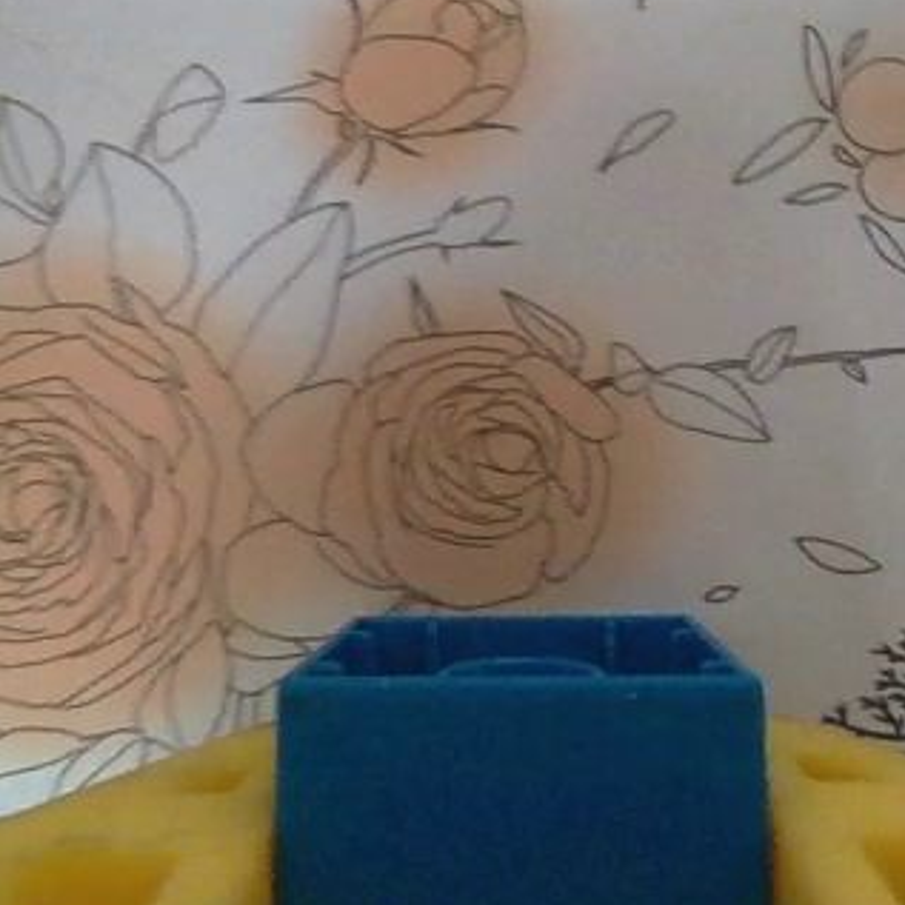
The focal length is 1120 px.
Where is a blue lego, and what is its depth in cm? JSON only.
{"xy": [521, 792], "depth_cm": 7.3}
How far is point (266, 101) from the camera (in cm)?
11.0
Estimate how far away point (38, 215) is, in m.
0.109
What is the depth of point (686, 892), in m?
0.072
